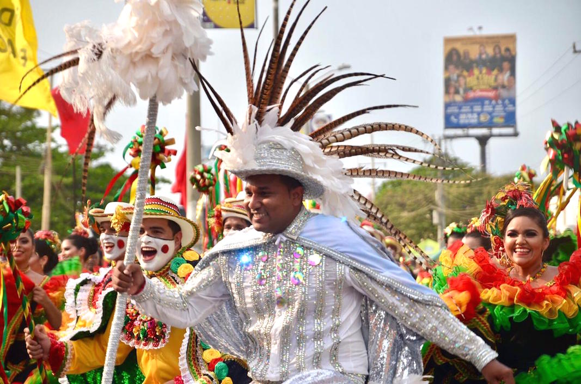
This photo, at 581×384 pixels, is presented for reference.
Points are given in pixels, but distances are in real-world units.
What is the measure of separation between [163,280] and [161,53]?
2.40 meters

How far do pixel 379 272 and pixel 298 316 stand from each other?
1.40 ft

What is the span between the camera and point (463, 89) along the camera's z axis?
5406 cm

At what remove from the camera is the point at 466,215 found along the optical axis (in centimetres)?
4331

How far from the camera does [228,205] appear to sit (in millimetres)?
7570

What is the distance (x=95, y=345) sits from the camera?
5.87 meters

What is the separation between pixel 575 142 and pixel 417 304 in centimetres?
318

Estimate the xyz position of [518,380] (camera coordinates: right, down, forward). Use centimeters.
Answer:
(128, 106, 501)

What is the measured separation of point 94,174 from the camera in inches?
1465

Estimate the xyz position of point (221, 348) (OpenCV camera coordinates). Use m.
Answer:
(-0.35, 0.81, 4.62)

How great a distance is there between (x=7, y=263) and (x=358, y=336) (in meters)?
3.76

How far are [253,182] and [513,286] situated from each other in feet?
6.27

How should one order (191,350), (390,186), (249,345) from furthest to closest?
(390,186)
(191,350)
(249,345)

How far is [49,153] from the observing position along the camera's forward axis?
2319cm

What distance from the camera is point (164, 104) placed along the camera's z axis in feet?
12.9

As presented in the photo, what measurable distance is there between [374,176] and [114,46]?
154 cm

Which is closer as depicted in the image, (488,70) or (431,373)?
(431,373)

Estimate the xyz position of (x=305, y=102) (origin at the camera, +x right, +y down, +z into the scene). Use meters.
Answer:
(0.07, -0.44, 4.37)

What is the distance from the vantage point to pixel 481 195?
40.7 meters

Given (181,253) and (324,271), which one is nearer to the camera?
(324,271)

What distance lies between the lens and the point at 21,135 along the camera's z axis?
1339 inches

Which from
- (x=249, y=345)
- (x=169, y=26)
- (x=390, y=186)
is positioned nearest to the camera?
(x=169, y=26)

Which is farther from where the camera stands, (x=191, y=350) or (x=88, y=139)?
(x=191, y=350)
